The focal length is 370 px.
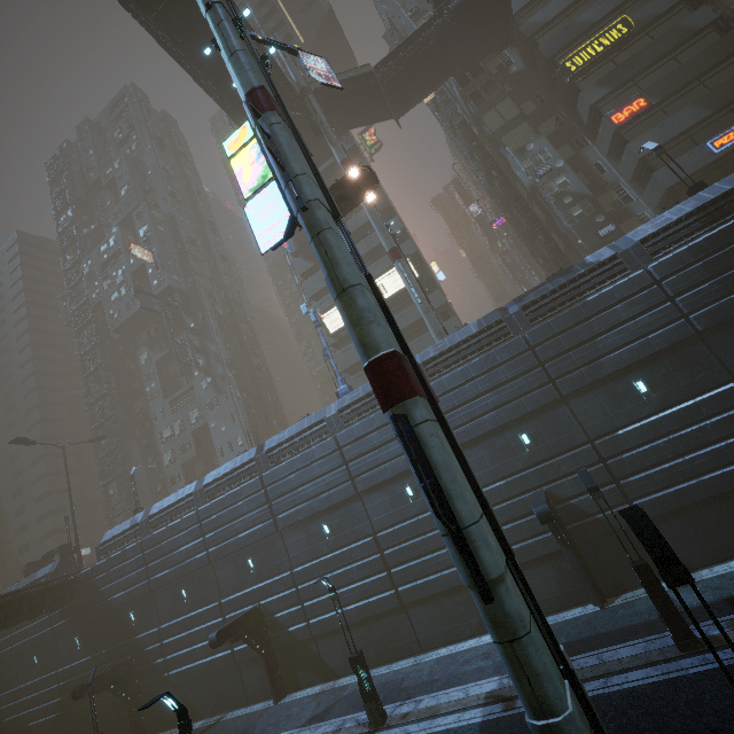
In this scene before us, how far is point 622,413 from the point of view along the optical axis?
16672mm

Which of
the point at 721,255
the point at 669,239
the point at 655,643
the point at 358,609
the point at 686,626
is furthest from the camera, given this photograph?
the point at 358,609

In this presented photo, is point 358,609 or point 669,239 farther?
point 358,609

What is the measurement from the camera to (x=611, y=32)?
28141 mm

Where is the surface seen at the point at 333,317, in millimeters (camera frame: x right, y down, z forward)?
(-3350, -4940, 36344)

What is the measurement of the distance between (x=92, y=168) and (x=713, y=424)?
84897 mm

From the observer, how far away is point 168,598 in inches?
1011

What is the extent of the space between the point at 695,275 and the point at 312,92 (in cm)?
3197

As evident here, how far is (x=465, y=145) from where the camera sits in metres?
40.1

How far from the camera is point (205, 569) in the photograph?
24750 mm

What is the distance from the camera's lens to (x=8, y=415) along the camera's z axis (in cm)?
6391

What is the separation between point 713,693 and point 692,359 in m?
12.1

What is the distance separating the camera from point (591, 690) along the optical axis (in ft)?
36.8

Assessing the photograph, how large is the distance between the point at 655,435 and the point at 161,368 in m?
54.6

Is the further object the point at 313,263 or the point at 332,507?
the point at 313,263

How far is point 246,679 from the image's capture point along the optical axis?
22312 millimetres

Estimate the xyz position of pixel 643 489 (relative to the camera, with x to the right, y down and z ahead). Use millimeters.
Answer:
(11916, 5255, 15789)

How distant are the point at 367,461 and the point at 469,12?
3578cm

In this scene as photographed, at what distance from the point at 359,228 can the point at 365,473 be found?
26203 millimetres

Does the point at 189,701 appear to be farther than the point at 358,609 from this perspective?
Yes

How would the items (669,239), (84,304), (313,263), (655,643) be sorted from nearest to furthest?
(655,643) → (669,239) → (313,263) → (84,304)

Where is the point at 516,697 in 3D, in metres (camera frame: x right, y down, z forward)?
(5.06, 11.19, 12.41)

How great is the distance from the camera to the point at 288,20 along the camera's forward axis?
5234cm
